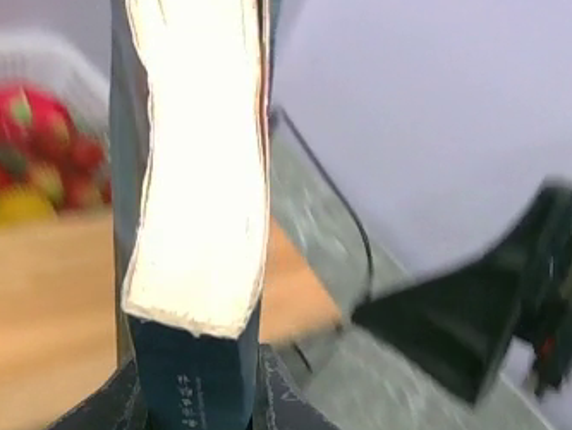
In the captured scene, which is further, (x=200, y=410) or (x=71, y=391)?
(x=71, y=391)

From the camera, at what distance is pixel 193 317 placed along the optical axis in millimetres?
85

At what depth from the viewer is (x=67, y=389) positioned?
0.40 metres

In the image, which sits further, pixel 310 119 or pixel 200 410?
pixel 310 119

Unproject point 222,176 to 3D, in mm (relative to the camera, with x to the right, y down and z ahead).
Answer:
(-9, -5, 91)

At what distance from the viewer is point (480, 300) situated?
0.969ft

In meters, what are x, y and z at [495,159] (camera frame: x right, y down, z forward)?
(0.242, -0.063, 0.803)

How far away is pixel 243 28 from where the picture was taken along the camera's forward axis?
0.318 ft

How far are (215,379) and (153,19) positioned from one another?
0.05 m

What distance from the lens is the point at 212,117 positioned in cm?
9.3

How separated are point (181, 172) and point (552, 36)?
0.72m

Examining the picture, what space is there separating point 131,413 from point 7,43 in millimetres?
691

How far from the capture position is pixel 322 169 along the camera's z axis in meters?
0.97

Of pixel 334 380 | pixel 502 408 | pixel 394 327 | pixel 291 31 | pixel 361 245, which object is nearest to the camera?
pixel 394 327

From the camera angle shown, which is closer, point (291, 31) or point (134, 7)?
point (134, 7)

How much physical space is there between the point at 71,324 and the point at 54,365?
0.03 m

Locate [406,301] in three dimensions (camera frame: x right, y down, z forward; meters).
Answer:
(0.056, 0.041, 0.317)

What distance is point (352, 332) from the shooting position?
0.76m

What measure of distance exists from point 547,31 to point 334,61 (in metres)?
0.29

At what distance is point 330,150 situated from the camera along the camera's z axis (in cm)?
97.2

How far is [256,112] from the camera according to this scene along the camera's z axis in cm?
9.5

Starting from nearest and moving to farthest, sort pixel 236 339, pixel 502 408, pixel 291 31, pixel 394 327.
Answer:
pixel 236 339 < pixel 394 327 < pixel 502 408 < pixel 291 31
